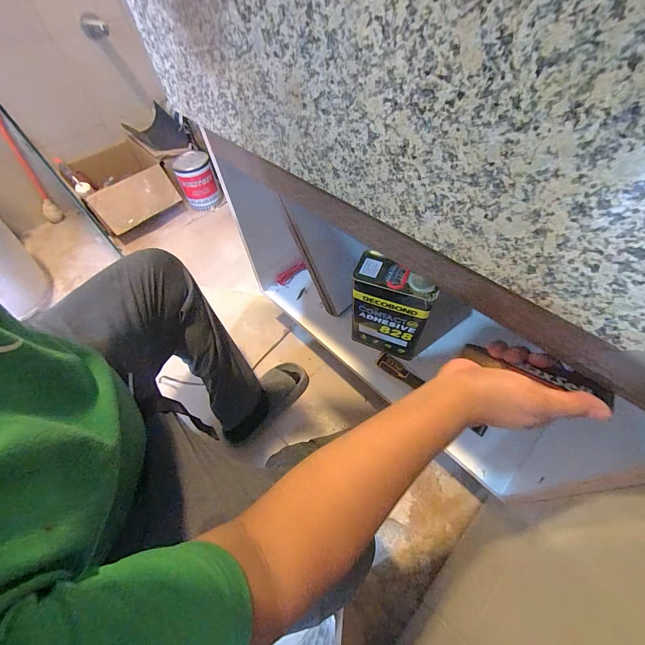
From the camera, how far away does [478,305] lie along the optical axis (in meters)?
0.33

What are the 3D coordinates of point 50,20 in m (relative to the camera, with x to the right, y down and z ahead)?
(-1.049, -1.166, 1.174)

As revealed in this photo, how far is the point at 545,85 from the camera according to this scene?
0.528 ft

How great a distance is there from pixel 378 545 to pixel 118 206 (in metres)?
1.54

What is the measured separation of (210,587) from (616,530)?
38.8 cm

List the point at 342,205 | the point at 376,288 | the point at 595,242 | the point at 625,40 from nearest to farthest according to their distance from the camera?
the point at 625,40, the point at 595,242, the point at 342,205, the point at 376,288

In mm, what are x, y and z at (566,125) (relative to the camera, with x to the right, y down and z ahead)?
(132, -107, 165)

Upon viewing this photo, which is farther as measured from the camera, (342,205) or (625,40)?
(342,205)

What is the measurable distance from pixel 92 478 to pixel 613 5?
1.310ft

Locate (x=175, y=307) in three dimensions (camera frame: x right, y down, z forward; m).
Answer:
(-0.301, -0.030, 0.622)

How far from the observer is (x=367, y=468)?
0.27m

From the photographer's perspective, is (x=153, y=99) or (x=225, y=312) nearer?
(x=225, y=312)

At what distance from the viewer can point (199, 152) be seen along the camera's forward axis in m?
1.36

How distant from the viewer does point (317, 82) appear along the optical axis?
26.5 centimetres

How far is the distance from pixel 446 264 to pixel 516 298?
0.249 feet

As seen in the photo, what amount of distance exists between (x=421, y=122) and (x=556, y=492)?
529 mm

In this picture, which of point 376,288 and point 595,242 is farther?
point 376,288

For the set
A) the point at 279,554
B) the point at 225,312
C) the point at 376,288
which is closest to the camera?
the point at 279,554

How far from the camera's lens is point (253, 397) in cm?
74.6

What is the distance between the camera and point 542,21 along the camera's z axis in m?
0.15

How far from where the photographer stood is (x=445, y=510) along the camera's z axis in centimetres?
70.5

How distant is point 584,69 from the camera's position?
0.15 meters

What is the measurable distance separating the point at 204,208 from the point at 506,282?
58.82 inches
